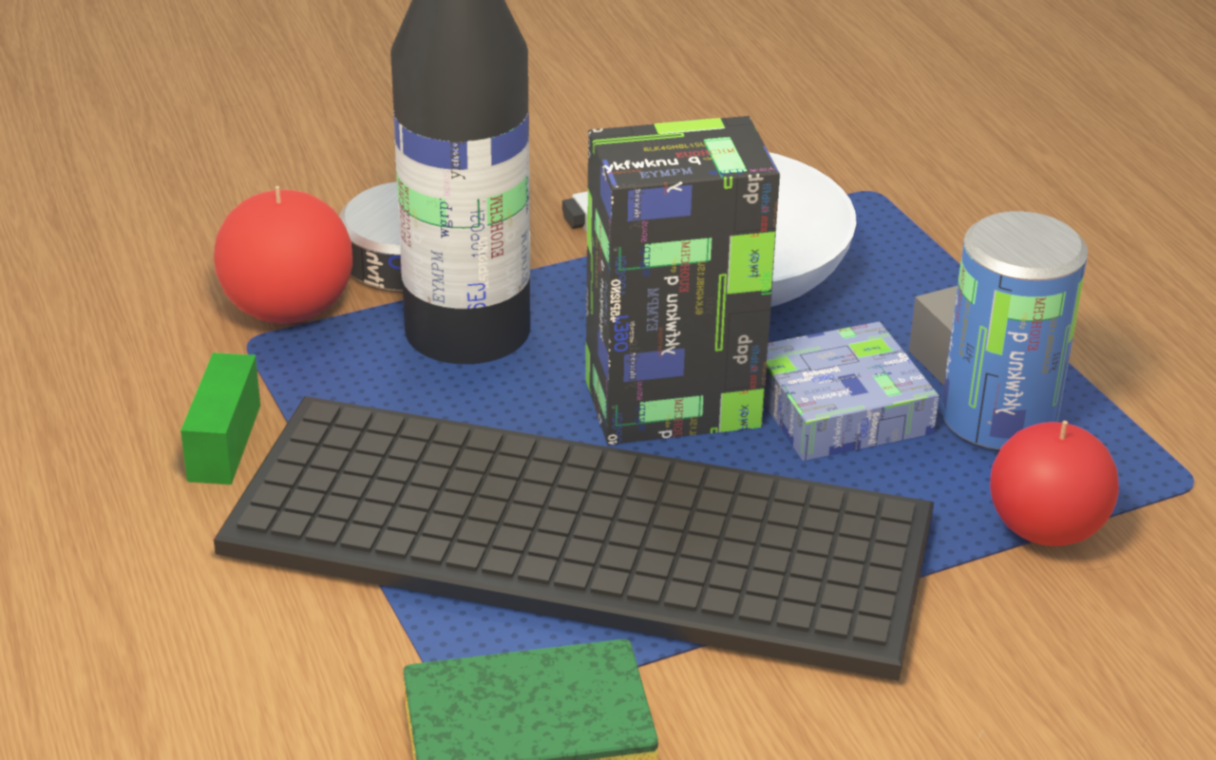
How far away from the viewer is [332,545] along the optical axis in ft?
3.522

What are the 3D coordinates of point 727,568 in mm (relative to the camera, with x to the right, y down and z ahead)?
(61, 96, 1059)

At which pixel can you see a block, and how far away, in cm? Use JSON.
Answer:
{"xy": [220, 419], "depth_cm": 112.7}

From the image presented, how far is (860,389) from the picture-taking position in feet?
3.830

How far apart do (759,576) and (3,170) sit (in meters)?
0.647

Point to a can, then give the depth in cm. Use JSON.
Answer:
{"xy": [1012, 326], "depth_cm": 111.6}

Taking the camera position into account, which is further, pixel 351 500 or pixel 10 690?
pixel 351 500

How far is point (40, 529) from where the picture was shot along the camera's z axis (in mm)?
1105

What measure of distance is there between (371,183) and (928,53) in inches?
17.66

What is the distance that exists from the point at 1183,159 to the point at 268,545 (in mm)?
724

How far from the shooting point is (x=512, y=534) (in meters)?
1.078

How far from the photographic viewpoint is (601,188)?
3.605 ft

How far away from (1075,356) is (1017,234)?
0.496 feet

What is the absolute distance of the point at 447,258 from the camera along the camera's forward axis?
46.73 inches

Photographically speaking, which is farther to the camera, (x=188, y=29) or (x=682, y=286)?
(x=188, y=29)

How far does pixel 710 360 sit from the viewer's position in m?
1.147

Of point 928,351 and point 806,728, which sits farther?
point 928,351

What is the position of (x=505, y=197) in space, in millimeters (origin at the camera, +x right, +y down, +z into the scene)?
(-58, -103, 1174)

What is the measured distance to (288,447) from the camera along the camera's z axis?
113.4cm
